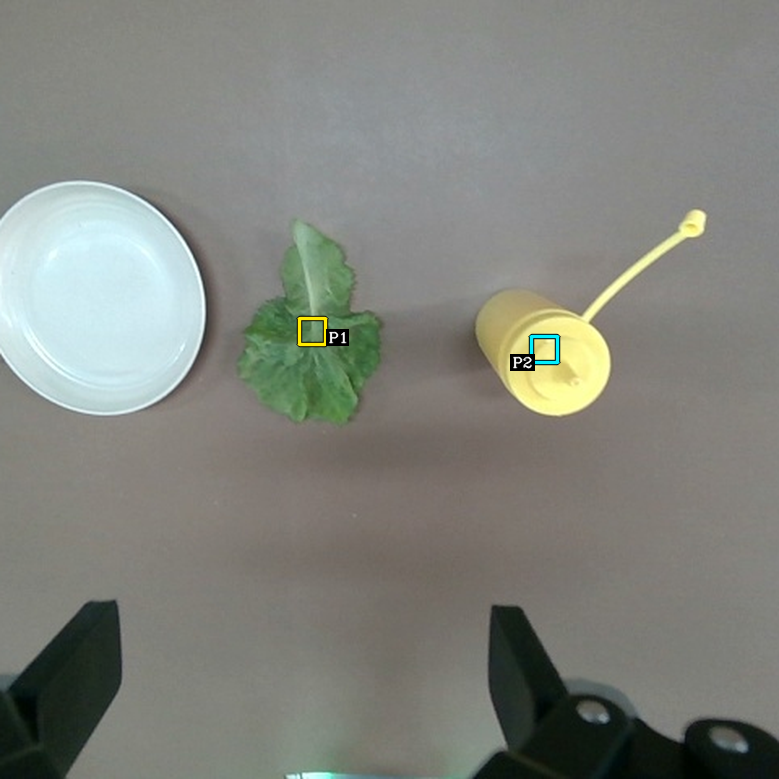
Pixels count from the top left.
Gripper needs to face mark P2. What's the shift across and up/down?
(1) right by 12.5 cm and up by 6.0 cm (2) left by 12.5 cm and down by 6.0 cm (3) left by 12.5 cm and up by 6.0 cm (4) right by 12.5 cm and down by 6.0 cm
1
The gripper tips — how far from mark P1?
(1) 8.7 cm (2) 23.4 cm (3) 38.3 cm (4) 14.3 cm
3
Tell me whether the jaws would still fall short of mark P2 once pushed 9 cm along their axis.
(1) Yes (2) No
1
